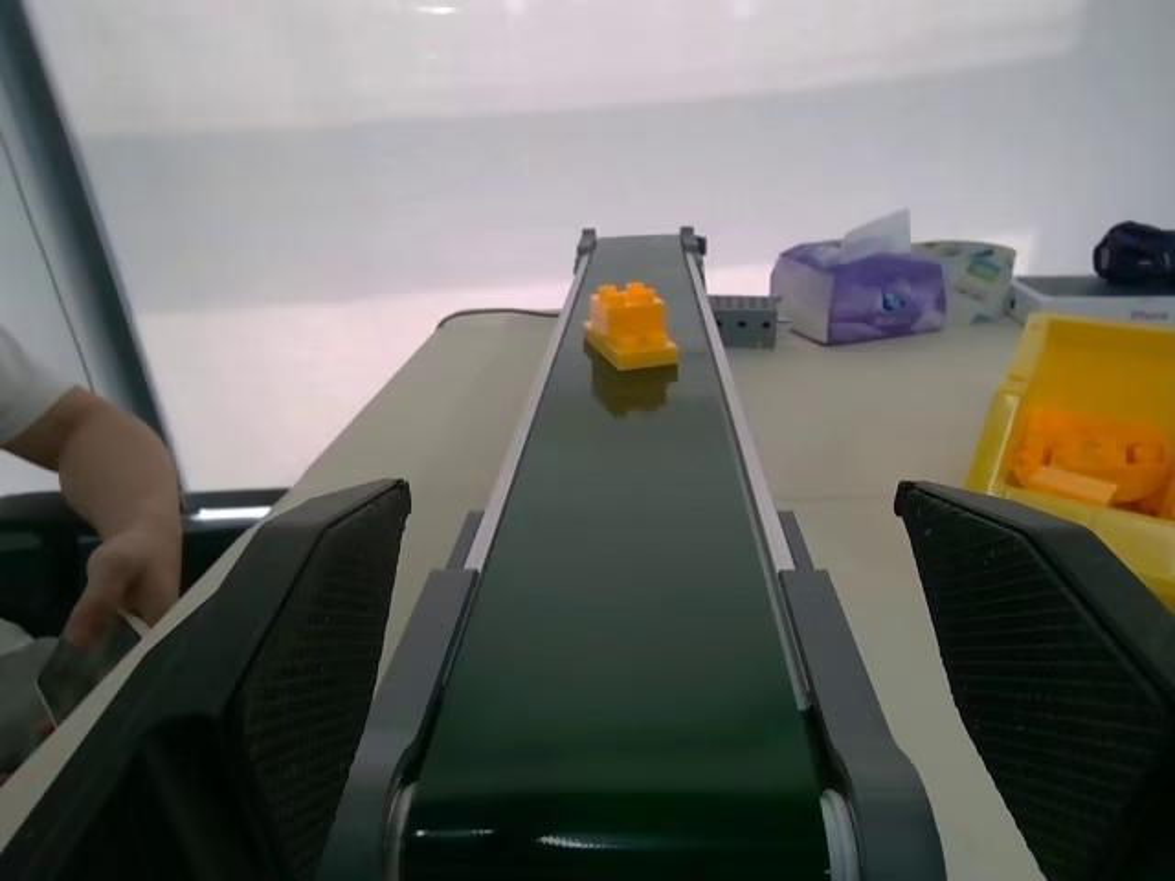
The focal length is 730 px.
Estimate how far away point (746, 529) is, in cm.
21.5
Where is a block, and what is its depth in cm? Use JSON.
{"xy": [630, 325], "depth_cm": 35.3}
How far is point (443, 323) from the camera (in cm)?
71.3
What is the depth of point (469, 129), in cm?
86.1
